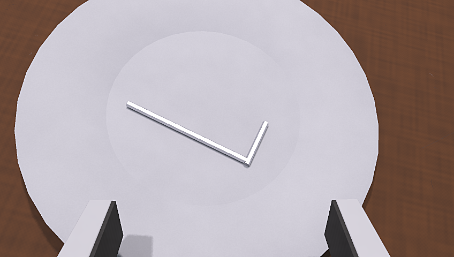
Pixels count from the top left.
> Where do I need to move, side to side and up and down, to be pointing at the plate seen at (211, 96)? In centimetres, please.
Left: 0.8 cm, up: 1.6 cm
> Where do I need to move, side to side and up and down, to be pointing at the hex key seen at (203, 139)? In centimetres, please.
Left: 1.2 cm, up: 0.1 cm
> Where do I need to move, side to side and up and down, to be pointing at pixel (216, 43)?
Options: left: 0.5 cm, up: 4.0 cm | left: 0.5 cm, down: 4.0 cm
left: 0.5 cm, up: 4.0 cm
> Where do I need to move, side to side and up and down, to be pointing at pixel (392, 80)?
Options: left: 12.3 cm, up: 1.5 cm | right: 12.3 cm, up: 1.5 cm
right: 12.3 cm, up: 1.5 cm
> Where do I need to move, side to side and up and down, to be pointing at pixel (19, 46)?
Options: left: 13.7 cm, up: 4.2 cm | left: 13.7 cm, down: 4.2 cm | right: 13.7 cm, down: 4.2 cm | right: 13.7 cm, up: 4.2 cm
left: 13.7 cm, up: 4.2 cm
